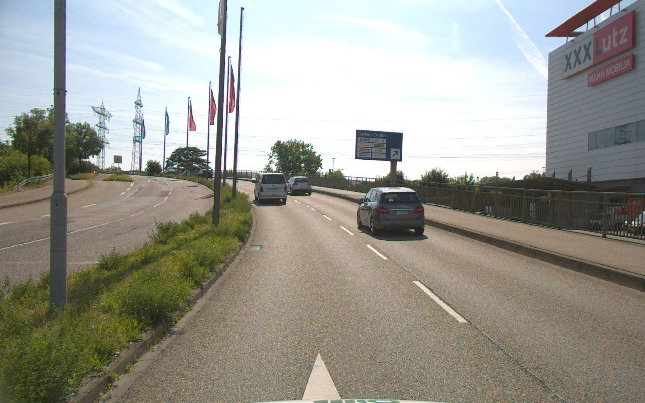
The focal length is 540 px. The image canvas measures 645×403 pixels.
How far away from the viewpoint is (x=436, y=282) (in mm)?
9478

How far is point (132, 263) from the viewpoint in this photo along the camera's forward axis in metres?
9.09

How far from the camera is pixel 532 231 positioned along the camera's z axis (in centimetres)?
1660

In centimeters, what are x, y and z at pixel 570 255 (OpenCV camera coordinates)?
(513, 115, 1144)

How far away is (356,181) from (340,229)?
27367 mm

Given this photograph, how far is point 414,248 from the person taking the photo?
1465 centimetres

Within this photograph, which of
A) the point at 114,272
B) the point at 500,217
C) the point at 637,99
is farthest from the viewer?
the point at 637,99

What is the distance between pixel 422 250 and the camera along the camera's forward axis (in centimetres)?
1417

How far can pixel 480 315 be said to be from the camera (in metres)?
7.00

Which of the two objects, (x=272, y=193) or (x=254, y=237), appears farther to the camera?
(x=272, y=193)

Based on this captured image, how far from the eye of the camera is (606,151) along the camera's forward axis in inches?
2917

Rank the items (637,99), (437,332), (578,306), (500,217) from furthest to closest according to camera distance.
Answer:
(637,99), (500,217), (578,306), (437,332)

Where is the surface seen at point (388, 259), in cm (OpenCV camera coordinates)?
(139, 134, 1248)

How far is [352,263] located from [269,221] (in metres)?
12.7

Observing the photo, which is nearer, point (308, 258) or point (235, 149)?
point (308, 258)

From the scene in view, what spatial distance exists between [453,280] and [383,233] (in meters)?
7.76

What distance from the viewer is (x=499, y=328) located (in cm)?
634

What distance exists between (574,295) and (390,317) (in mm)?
3374

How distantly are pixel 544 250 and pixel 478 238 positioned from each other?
14.1 ft

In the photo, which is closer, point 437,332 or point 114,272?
point 437,332

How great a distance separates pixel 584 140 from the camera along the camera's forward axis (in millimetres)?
79701

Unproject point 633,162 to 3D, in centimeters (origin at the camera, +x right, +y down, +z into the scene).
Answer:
(3837, -432, 6820)

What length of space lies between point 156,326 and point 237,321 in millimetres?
986
